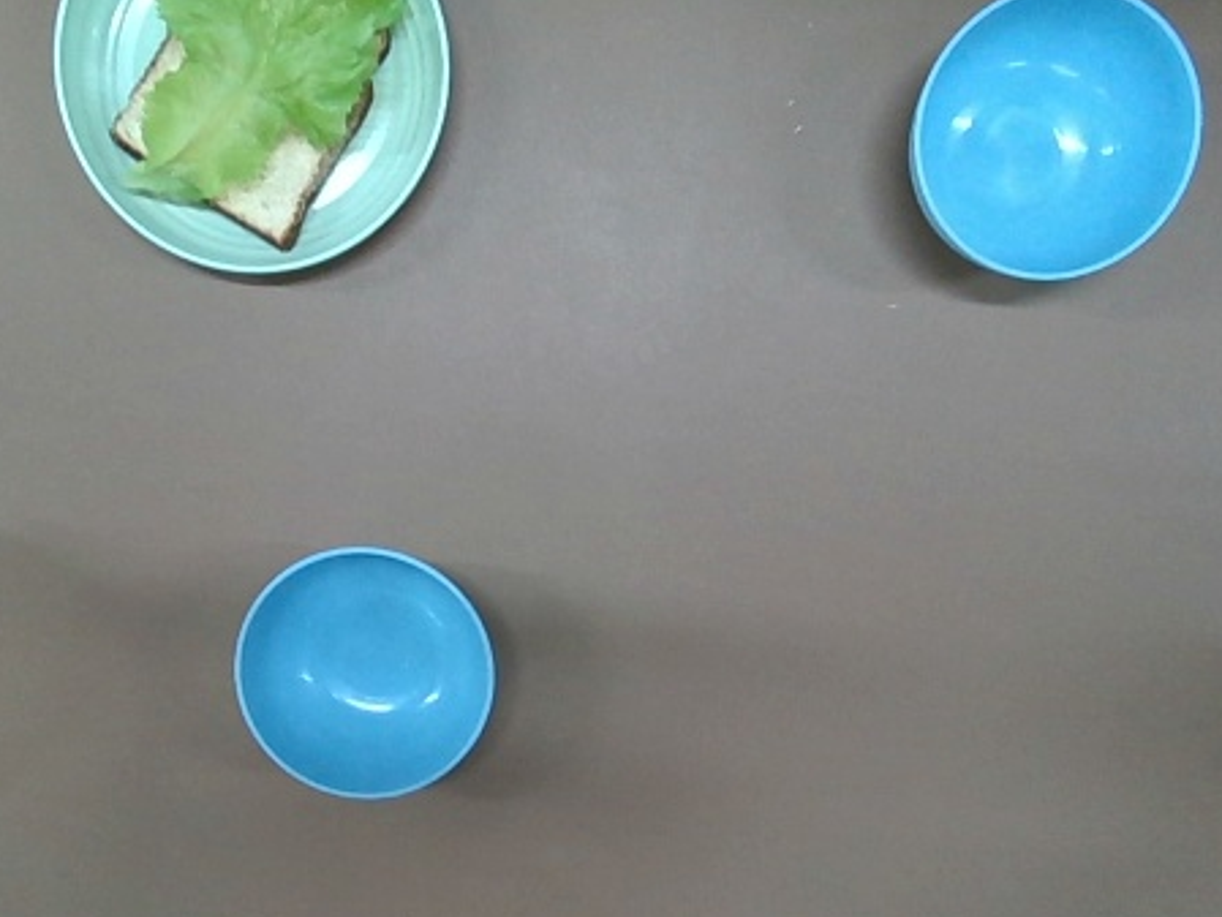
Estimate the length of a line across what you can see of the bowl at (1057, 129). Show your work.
Physical span ≈ 13.1 cm
Opposite edges: (913, 130), (1201, 130)
Span in the image = 1201 - 913 = 288 px
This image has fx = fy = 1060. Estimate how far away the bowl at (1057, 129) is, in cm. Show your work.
Depth = focal length * physical span / span in the image = 1060 * 13.1 / 288 = 48.2 cm
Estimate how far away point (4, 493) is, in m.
0.587
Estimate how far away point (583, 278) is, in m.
0.555
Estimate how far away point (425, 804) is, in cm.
61.2
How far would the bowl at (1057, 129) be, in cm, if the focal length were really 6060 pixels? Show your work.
Depth = focal length * physical span / span in the image = 6060 * 13.1 / 288 = 275.6 cm
